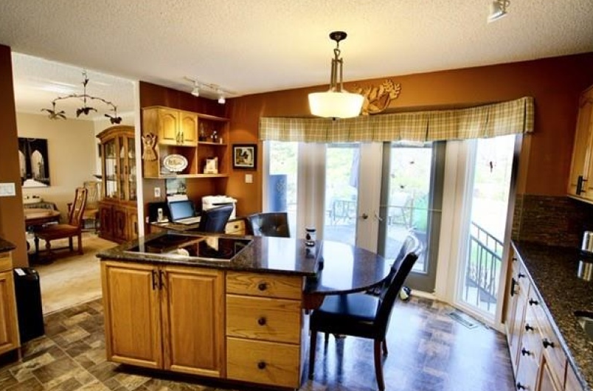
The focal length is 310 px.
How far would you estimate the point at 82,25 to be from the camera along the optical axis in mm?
2030

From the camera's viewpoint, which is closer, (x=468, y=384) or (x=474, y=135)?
(x=468, y=384)

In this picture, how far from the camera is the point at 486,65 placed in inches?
106

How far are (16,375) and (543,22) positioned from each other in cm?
415

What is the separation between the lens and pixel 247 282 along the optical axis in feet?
6.16

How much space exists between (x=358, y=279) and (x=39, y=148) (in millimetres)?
6877

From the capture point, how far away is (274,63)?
9.15 ft

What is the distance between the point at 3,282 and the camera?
211 centimetres

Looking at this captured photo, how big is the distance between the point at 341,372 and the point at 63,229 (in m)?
4.61

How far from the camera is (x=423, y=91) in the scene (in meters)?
2.97

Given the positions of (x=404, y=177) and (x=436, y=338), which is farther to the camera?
(x=404, y=177)

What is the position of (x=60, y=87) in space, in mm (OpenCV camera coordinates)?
(-3126, -1430, 4026)

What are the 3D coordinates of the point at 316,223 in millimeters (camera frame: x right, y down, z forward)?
(250, 369, 3960)

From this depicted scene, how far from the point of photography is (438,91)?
114 inches

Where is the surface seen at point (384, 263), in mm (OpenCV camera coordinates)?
(639, 491, 2227)

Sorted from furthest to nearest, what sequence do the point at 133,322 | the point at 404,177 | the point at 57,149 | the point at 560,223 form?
1. the point at 57,149
2. the point at 404,177
3. the point at 560,223
4. the point at 133,322

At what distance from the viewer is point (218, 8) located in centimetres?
180

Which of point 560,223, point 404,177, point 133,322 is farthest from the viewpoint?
point 404,177

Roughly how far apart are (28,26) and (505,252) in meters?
4.12

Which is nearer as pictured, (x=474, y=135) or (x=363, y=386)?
(x=363, y=386)

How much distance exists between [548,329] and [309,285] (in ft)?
3.82

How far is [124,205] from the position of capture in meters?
5.13

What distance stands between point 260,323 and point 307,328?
0.45 m
